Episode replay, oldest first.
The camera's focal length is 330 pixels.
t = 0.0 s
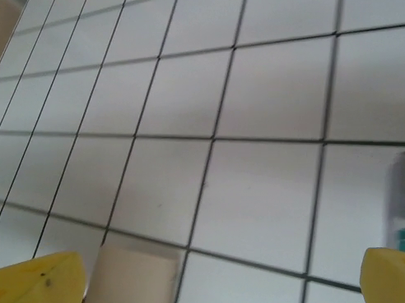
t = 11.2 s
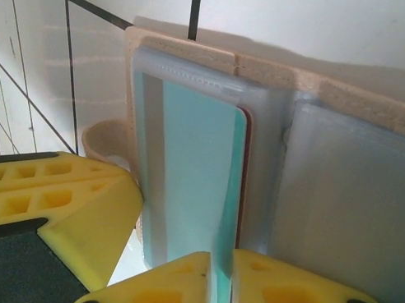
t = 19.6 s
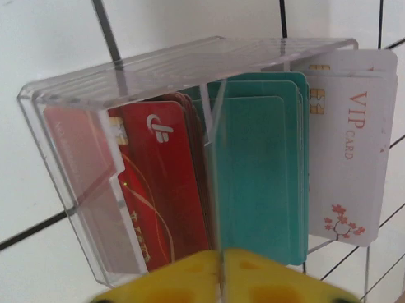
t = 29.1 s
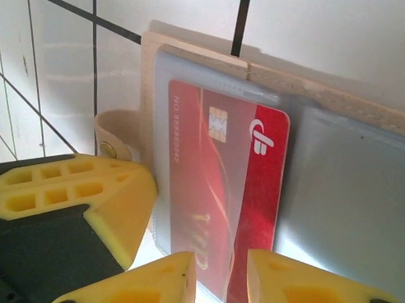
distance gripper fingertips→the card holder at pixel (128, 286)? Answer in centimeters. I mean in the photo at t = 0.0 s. 21.7 centimeters.
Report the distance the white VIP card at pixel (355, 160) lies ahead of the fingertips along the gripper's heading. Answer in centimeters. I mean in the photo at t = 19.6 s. 5.6 centimeters.
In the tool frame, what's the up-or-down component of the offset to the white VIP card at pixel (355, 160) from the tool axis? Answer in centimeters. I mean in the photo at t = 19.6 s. Up by 0.4 centimeters.
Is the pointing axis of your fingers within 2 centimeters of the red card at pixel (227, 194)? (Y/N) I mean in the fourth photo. Y.
